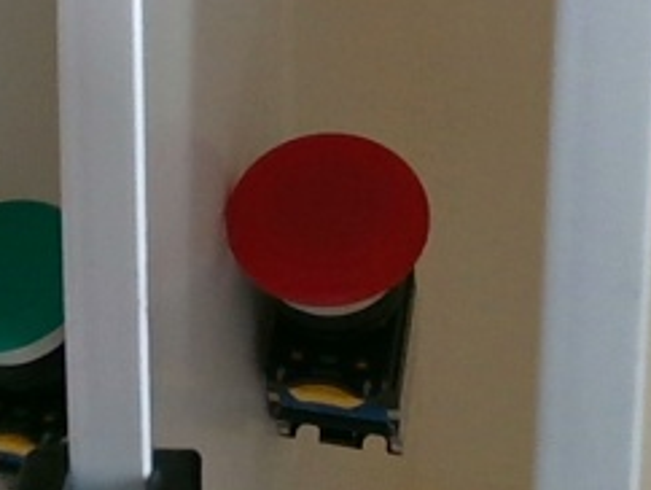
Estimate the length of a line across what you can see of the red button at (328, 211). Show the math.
True span ≈ 3.5 cm
Edge pixels: (328, 135), (328, 305)
Apparent span = 305 - 135 = 170 px
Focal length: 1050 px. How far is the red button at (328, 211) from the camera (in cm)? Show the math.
Distance from the camera = focal length * true span / apparent span = 1050 * 3.5 / 170 = 21.6 cm
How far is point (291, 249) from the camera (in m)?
0.20
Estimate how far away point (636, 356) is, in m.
0.12
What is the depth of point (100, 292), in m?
0.15
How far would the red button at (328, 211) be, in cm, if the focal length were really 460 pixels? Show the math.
Distance from the camera = focal length * true span / apparent span = 460 * 3.5 / 170 = 9.5 cm
